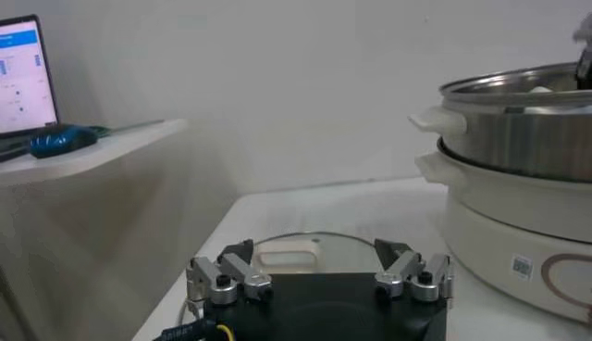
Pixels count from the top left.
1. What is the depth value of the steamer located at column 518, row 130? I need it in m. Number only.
0.262
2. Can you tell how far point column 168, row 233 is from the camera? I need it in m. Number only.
0.808
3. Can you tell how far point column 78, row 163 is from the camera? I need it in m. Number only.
0.348
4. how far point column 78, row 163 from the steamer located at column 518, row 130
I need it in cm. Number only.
45.6
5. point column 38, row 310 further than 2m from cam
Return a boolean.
false
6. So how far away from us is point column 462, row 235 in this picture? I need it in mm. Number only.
362
